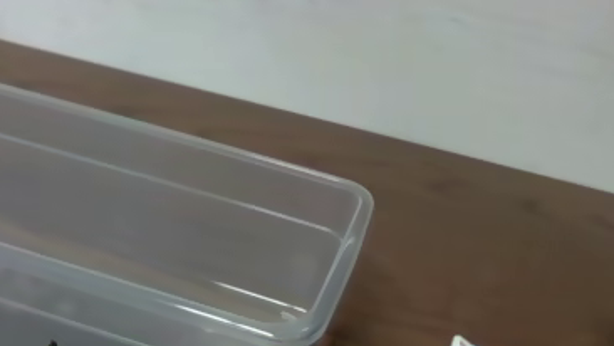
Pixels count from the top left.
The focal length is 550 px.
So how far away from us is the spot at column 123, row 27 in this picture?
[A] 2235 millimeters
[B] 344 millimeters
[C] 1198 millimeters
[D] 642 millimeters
D
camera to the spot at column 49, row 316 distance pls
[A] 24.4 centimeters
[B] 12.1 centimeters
A
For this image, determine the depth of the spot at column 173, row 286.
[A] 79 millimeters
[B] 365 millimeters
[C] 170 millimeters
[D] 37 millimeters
B
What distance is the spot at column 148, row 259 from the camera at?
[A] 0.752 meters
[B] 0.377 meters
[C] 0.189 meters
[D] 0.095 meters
B
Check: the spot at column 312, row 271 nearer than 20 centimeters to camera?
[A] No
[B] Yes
A
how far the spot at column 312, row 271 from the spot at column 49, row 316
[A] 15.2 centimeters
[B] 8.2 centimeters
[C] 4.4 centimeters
A
